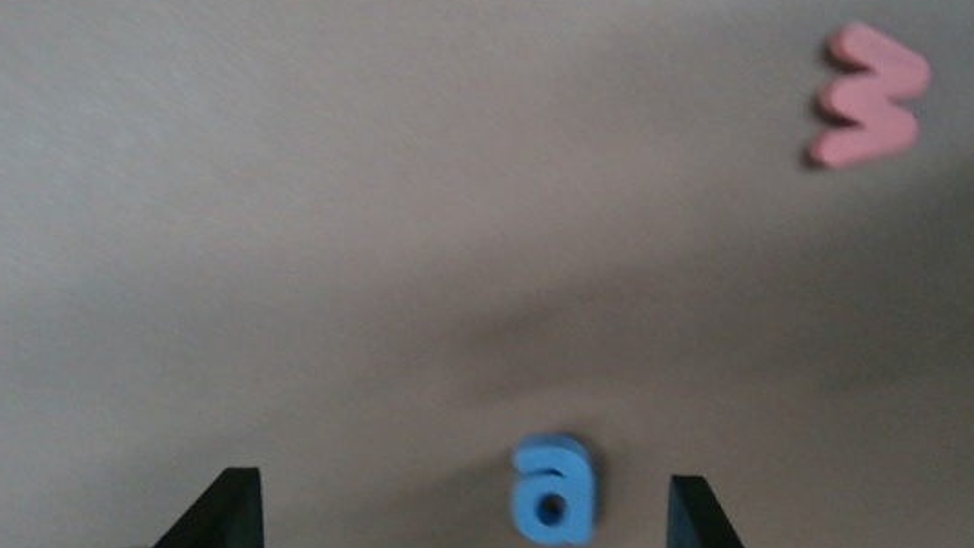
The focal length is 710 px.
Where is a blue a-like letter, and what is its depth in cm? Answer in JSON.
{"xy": [554, 490], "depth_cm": 21.0}
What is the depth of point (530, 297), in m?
0.202
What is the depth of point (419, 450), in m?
0.214
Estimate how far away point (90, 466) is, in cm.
21.8
